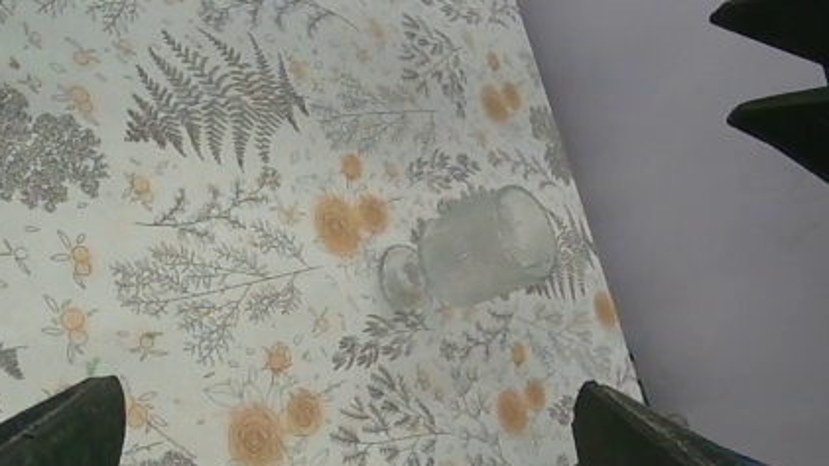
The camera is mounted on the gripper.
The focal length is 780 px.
The floral cloth @ 99,160 is how far from the camera? Report lengths in centimetres. Answer in JSON. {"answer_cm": 43.4}
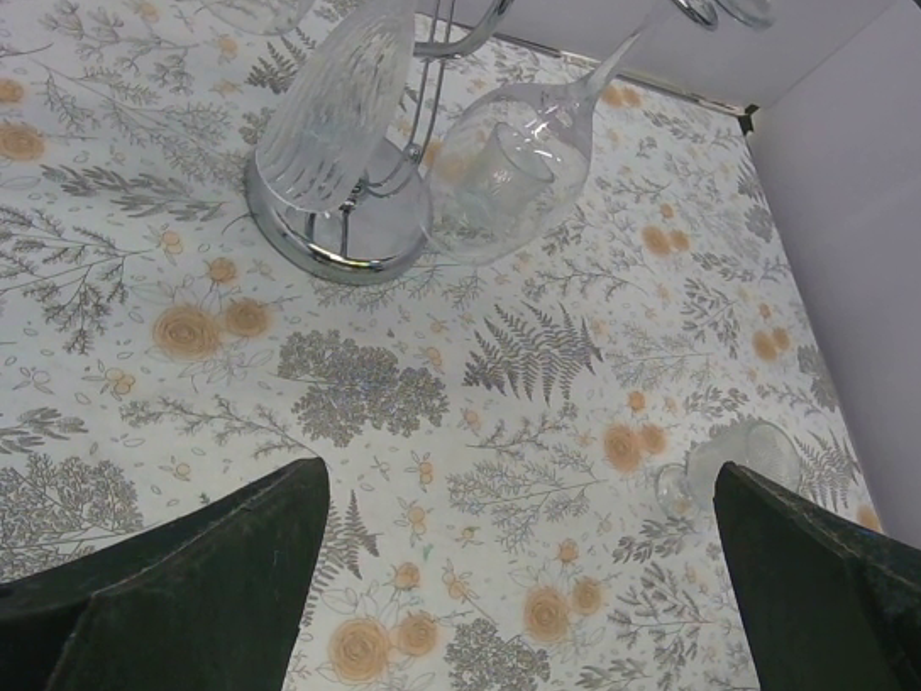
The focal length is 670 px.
The floral cloth @ 513,620 is how far from the camera? Report lengths in centimetres. Answer in JSON. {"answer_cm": 49.1}
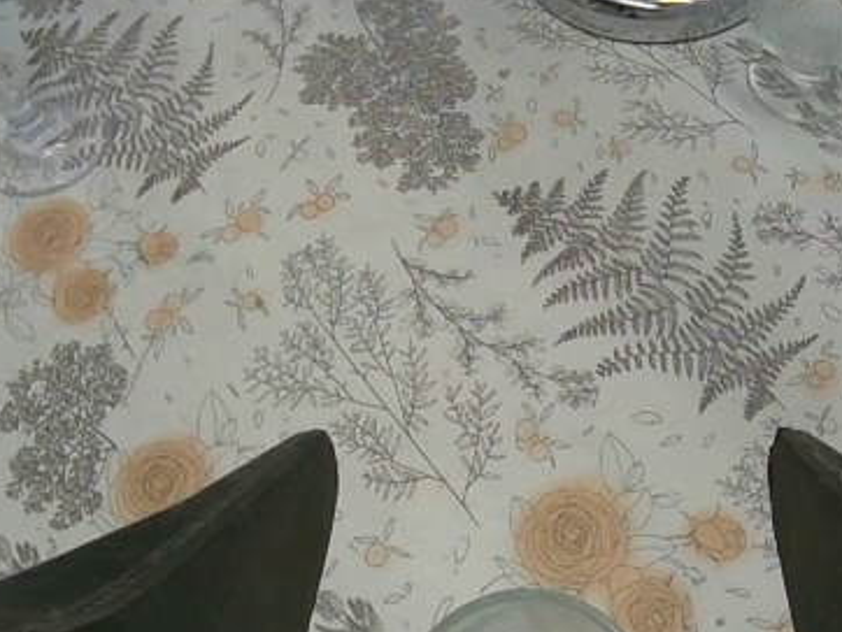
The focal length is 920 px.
The floral cloth @ 436,226 is how far from the camera? Report lengths in centimetres. Answer in JSON. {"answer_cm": 41.9}
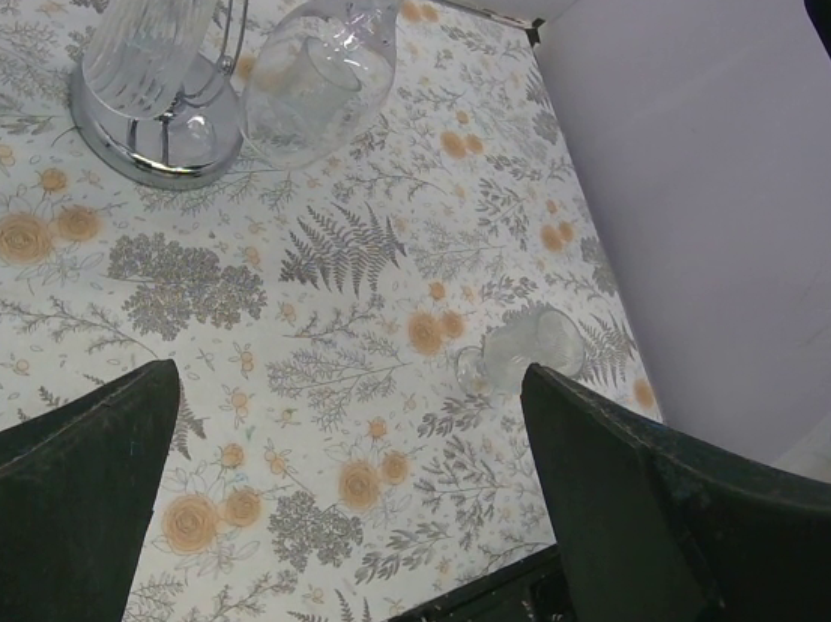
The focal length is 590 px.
The floral cloth @ 340,489 is how far from the camera? Report lengths in centimetres. Answer in JSON. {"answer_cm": 49.2}
